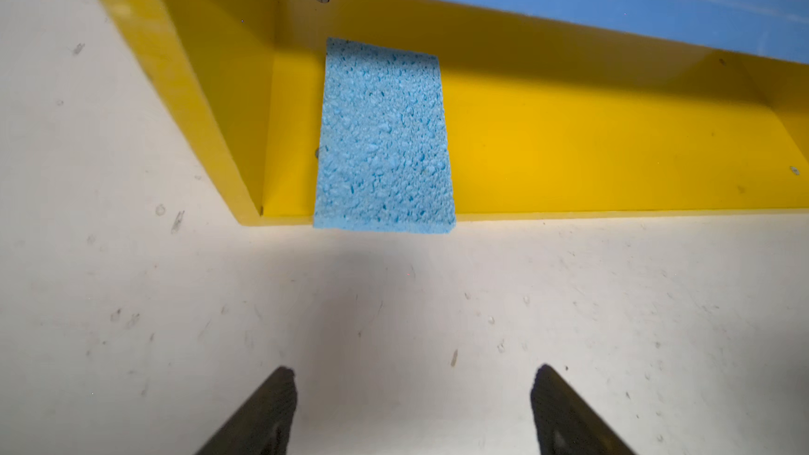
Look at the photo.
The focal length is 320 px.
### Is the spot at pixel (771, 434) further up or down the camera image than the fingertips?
down

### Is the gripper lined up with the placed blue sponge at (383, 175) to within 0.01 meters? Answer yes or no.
no

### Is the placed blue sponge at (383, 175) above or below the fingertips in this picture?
above

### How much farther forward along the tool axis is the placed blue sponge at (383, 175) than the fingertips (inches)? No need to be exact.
around 4 inches

